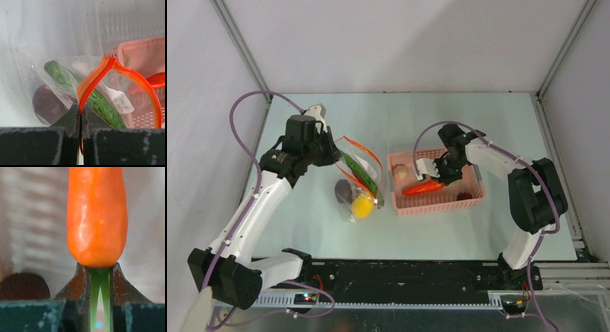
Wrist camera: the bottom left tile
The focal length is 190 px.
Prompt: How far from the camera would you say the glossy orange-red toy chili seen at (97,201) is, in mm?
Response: ~103 millimetres

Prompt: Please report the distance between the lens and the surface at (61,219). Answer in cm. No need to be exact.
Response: ~16 centimetres

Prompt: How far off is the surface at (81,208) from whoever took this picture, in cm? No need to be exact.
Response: ~11 centimetres

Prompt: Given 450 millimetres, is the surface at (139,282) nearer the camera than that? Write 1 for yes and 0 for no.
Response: 1

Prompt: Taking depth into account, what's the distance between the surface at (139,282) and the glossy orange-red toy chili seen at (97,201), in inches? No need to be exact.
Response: ~5 inches

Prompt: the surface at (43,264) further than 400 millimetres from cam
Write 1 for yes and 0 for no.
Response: 0

